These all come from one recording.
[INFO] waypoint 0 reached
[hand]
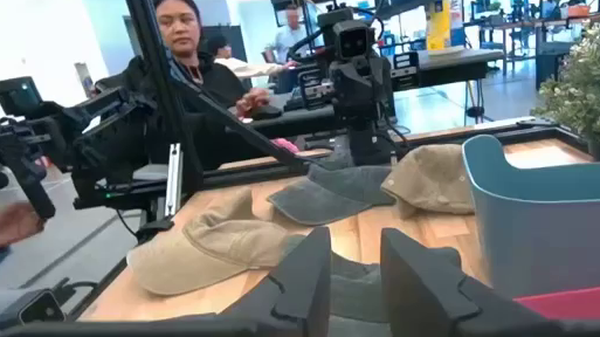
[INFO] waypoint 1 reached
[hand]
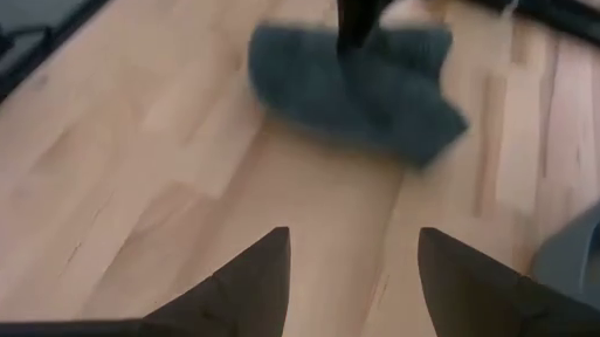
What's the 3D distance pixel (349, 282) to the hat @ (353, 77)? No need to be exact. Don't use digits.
Seventeen centimetres
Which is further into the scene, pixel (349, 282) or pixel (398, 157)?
Pixel (398, 157)
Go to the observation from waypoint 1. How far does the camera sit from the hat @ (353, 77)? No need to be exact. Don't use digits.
Thirty-four centimetres
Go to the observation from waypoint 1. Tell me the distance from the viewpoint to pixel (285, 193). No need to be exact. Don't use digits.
Thirty-two centimetres
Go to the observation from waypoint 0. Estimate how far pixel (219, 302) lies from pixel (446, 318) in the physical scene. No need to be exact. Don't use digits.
Thirty-nine centimetres
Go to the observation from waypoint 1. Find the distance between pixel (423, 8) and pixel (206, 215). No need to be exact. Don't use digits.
Thirty-eight centimetres
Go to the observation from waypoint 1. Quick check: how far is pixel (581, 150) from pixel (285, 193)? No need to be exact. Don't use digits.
Thirty-four centimetres
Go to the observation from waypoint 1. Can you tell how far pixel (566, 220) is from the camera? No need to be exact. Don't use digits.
Thirty-five centimetres
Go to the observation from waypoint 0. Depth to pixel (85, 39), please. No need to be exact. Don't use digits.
Four hundred forty-three centimetres
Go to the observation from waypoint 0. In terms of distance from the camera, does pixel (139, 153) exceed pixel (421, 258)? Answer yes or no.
Yes
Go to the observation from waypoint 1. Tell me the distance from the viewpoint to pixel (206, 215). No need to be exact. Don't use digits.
Thirty centimetres
